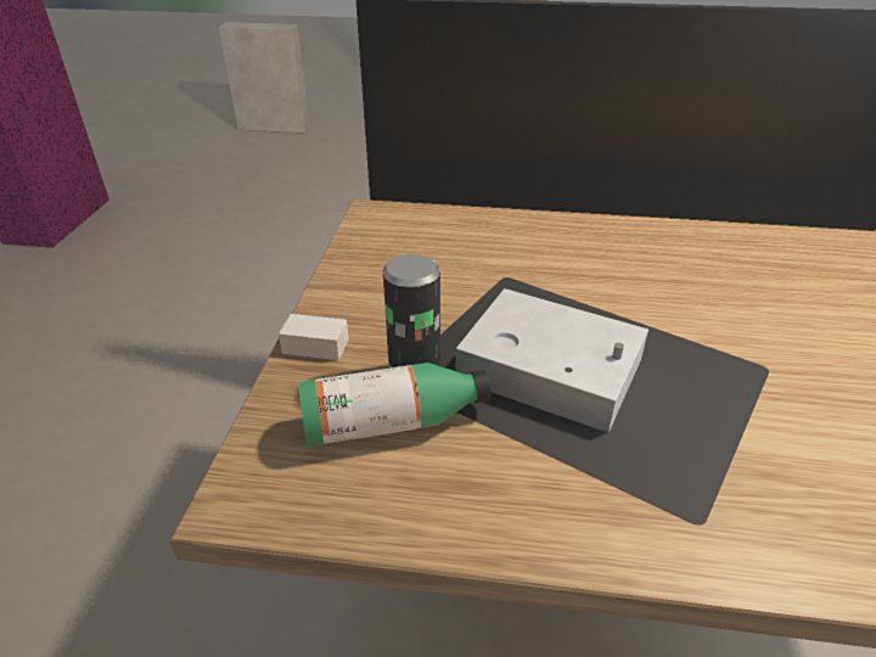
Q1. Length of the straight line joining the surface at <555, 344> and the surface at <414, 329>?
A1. About 14.8 cm

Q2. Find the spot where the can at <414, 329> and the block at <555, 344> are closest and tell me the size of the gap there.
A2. About 1.6 cm

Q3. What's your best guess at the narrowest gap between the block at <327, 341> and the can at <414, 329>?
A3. About 6.0 cm

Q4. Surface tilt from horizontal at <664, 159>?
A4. About 90°

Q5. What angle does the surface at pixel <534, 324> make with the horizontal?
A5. About 0°

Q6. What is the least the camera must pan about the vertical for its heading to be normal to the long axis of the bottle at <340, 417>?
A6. About 13°

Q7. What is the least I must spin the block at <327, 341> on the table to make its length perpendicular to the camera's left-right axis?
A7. About 80°

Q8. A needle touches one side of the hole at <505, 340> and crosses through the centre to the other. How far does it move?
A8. About 2.7 cm

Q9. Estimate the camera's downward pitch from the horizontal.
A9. About 37°

